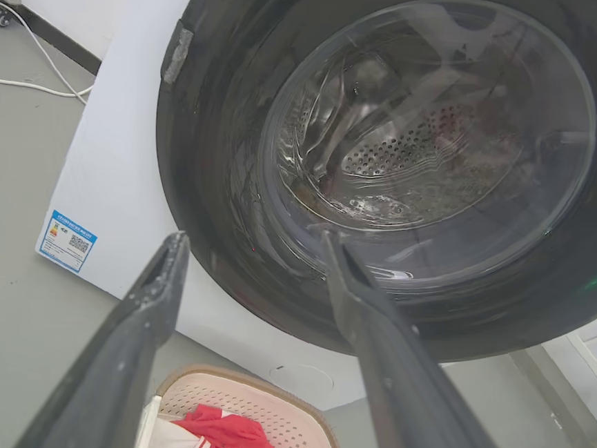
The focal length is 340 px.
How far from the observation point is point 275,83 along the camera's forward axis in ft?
1.038

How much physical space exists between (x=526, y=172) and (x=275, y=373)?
0.499 m

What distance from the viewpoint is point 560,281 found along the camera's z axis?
37.8cm

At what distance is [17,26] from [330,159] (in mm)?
1038

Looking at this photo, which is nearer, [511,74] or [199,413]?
[511,74]

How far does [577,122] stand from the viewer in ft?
1.002

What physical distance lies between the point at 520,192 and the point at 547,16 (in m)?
0.178

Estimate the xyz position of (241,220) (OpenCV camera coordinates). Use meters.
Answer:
(-0.067, -0.004, 0.397)

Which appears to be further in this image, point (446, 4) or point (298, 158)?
point (298, 158)

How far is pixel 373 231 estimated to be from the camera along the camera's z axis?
0.463 meters

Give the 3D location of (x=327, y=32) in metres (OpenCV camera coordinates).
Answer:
(0.025, -0.164, 0.290)

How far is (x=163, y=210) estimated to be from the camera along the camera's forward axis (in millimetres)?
425

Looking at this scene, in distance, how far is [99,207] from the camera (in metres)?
0.436

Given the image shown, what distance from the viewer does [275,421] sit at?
53.8 centimetres

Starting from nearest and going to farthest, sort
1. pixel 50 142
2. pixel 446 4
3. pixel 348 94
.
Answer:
pixel 446 4
pixel 348 94
pixel 50 142

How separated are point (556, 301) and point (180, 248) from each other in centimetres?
43.6

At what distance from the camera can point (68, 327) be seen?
502 mm

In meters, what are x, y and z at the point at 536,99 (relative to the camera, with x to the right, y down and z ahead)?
(0.213, -0.112, 0.317)

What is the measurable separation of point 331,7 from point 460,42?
119 millimetres

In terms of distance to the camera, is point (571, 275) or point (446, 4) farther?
point (571, 275)

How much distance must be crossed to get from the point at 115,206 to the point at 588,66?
19.84 inches

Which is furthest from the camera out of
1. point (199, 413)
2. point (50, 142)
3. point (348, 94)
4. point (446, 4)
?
point (50, 142)

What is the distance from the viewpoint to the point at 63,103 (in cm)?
79.1
